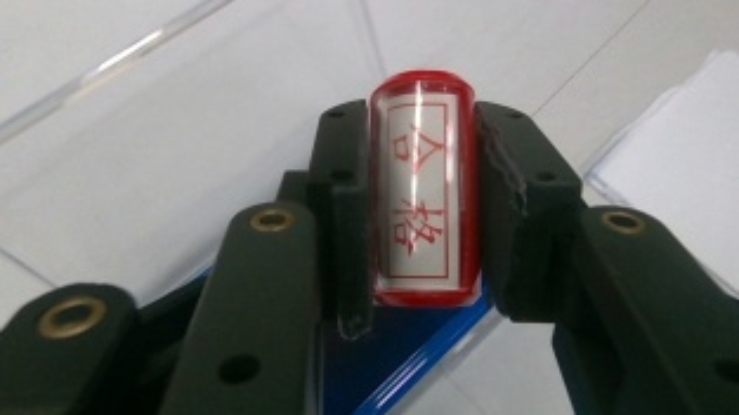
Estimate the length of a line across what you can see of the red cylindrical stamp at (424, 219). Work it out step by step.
Actual size ≈ 4.7 cm
Opposite edges: (422, 71), (426, 305)
Size in pixels = √((426 - 422)² + (305 - 71)²) = 234 px
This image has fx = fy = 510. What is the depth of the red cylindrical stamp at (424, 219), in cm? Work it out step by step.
Depth = focal length × actual size / size in pixels = 510 × 4.7 / 234 = 10.2 cm
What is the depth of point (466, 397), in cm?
19.3
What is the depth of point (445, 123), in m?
0.104
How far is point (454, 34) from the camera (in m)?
0.258
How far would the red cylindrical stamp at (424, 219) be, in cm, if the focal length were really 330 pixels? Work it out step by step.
Depth = focal length × actual size / size in pixels = 330 × 4.7 / 234 = 6.6 cm
